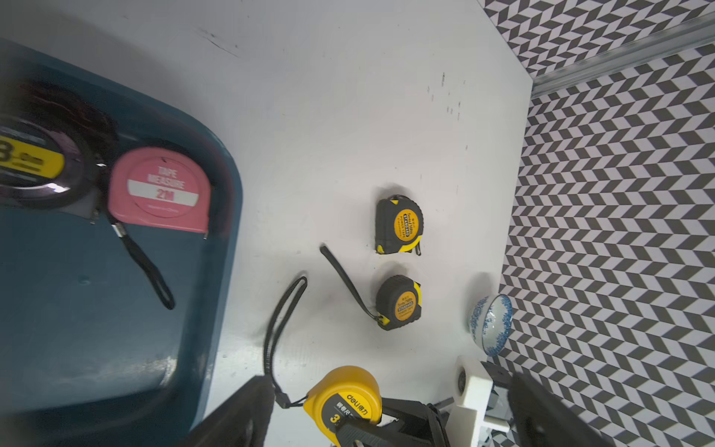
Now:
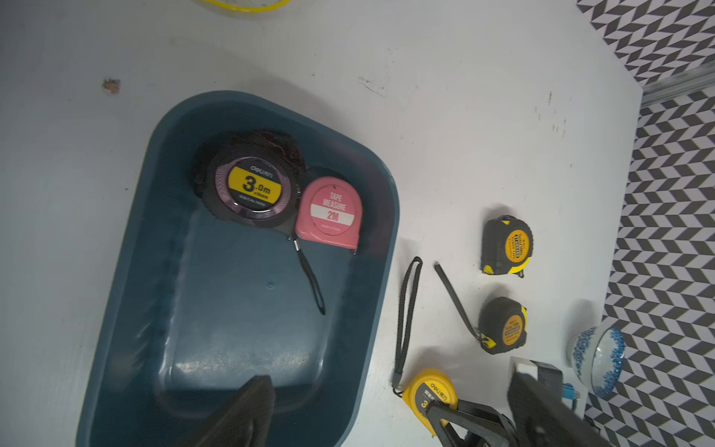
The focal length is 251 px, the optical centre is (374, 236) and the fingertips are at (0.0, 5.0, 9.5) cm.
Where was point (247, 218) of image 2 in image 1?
[5, 196]
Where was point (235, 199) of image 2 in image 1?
out of view
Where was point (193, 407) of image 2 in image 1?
out of view
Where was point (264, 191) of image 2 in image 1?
[33, 161]
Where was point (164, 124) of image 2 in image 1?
out of view
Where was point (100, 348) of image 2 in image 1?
out of view
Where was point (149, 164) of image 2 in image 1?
out of view
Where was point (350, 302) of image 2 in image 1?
[207, 293]
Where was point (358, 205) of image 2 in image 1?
[203, 182]
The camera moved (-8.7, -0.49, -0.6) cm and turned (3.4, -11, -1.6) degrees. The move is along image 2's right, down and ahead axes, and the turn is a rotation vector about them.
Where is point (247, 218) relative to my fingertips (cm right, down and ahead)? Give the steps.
In image 1: (5, 196)
Lens distortion: small
With the camera's turn undone = (5, 196) rotated by (-3.4, 11, 1.6) degrees = (128, 210)
Shift in x = 128 − 247 = -119 px
Pixels from centre = 128 − 374 = -246 px
Depth = (focal length × move right − pixels from centre × move ahead) / shift = (251 × (-8.7) − (-246) × (-0.6)) / (-119) = (-2183.7 − 147.6) / (-119) = -2331.3 / (-119) = 19.6 cm
Right of the camera = (x − centre x) × depth / focal length = (247 − 374) × 19.6 / 251 = -9.9 cm
Down from the camera = (y − centre y) × depth / focal length = (218 − 236) × 19.6 / 251 = -1.4 cm
Offset = (right, down, depth) − fingertips = (-9.9, -1.4, 19.6) − (0.0, 5.0, 9.5) = (-9.9, -6.4, 10.1) cm
Between the fingers? no
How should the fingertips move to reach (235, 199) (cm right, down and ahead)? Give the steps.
In image 1: out of view, so can't triangulate
Depth ≈ 19.1 cm
Right of the camera ≈ -10.7 cm
Down from the camera ≈ -2.6 cm
Offset = (right, down, depth) − fingertips = (-10.7, -2.6, 19.1) − (0.0, 5.0, 9.5) = (-10.7, -7.6, 9.6) cm
Between the fingers? no
